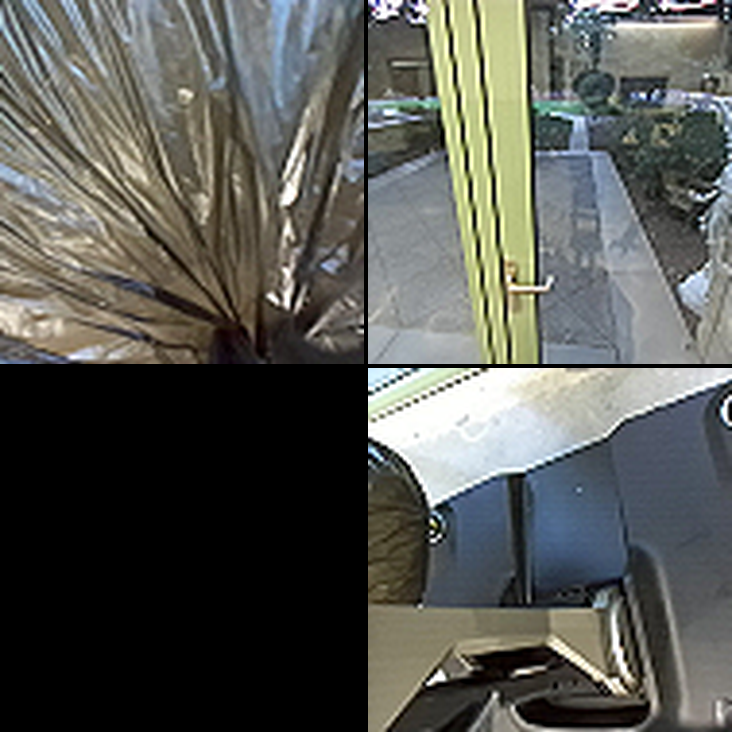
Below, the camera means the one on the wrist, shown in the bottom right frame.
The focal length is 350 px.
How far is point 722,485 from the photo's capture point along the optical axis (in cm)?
42.0

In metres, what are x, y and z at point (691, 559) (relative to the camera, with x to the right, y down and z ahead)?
(0.175, 0.012, 0.427)

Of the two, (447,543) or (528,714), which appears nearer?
(528,714)

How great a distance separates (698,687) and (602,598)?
153 mm

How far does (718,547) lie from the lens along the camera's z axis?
0.41 m

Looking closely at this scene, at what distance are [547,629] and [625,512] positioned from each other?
22.9cm

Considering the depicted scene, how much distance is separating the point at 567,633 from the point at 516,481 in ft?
1.16

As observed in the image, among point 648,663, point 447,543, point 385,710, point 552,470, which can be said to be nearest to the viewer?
point 385,710

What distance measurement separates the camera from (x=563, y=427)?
2.698 feet

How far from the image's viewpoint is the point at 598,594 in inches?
16.52

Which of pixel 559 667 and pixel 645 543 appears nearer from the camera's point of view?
pixel 559 667

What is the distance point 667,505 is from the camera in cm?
44.7

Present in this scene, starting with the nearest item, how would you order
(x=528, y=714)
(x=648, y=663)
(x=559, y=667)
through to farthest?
(x=559, y=667), (x=648, y=663), (x=528, y=714)

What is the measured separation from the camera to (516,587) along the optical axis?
0.59m

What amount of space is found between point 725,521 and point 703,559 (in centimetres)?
5.4

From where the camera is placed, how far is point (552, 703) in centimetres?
51.4

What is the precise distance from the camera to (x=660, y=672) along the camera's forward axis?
0.42 m

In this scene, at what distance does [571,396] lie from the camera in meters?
0.82

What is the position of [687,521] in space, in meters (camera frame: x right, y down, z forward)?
(0.173, -0.037, 0.434)

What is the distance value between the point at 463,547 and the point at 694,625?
0.41m

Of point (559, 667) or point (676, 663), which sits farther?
point (676, 663)

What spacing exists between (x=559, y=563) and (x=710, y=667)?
0.27 m

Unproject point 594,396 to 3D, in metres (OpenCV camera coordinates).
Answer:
(0.101, -0.346, 0.786)
